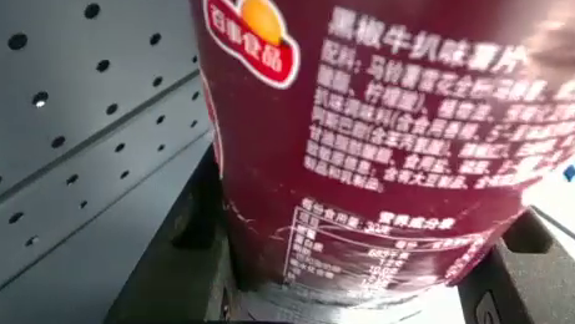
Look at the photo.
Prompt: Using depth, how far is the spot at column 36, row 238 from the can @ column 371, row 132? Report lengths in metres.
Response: 0.186 meters.

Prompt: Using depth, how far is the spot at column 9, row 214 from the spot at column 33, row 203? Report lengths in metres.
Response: 0.009 meters.

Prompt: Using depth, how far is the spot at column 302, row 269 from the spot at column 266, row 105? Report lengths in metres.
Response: 0.034 meters.

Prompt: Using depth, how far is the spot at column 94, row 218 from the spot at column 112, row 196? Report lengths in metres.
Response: 0.016 meters.

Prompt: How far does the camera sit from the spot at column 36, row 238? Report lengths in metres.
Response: 0.185 meters.

